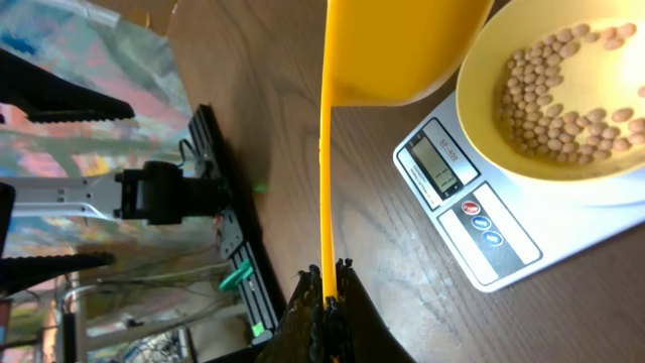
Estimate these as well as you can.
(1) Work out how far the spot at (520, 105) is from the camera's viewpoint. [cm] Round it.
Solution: 22
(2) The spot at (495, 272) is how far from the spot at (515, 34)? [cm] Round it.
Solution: 17
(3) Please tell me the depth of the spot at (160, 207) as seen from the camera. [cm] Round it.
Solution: 44
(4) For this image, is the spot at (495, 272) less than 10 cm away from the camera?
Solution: No.
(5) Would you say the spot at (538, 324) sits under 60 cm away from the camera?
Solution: Yes.
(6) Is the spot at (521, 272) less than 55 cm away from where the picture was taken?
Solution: Yes.
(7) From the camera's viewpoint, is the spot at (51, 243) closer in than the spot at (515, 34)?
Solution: No.
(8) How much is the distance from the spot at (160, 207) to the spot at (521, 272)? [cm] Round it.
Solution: 42
